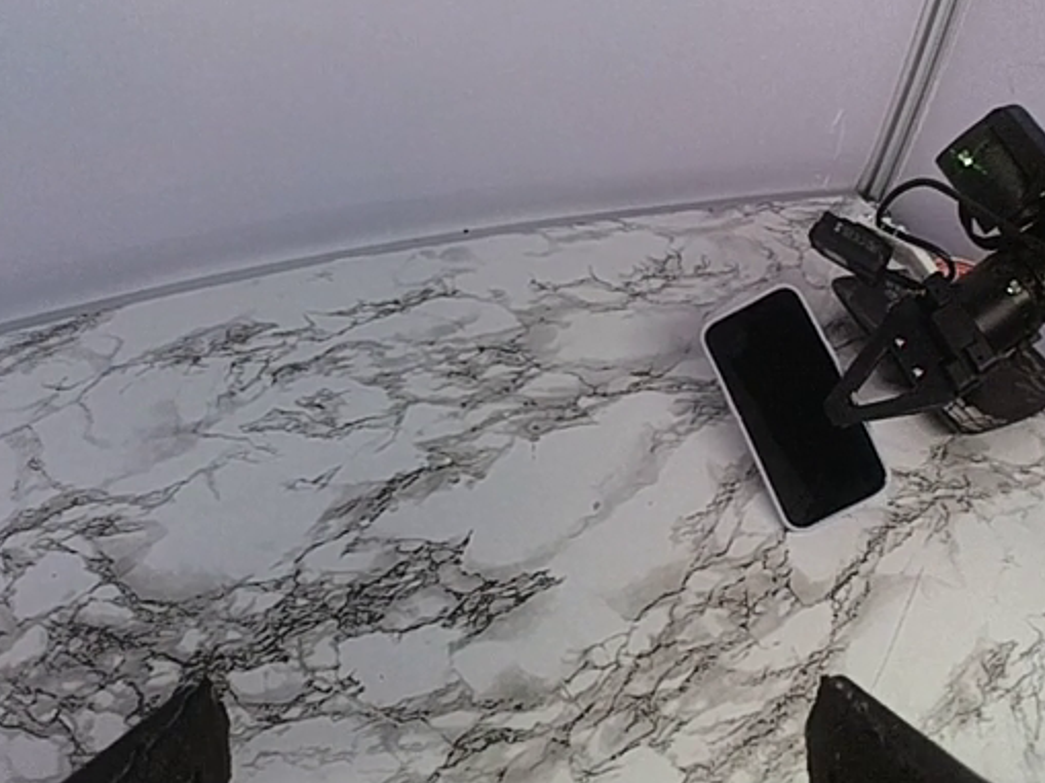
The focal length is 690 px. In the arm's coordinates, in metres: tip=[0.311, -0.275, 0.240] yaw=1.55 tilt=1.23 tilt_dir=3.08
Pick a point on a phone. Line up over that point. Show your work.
Phone: pixel (772, 358)
Where the gripper would land: below the image
Error right in the image ≈ 0.191 m
Error up in the image ≈ 0.288 m
Image right, in the arm's axes = (cos(yaw), sin(yaw)) = (cos(1.55), sin(1.55)) = (0.021, 1.000)
Image up, in the arm's axes = (-sin(yaw), cos(yaw)) = (-1.000, 0.021)
Move = error right × image right + error up × image up = 0.191 × (0.021, 1.000) + 0.288 × (-1.000, 0.021) = (-0.284, 0.197) m
New position = tip + move = (0.311, -0.275) + (-0.284, 0.197) = (0.027, -0.078) m
Length of the move = √((-0.284)² + 0.197²) = 0.346 m
Lined up to begin with (within 0.02 m)? 0.346 ≥ 0.02, so no
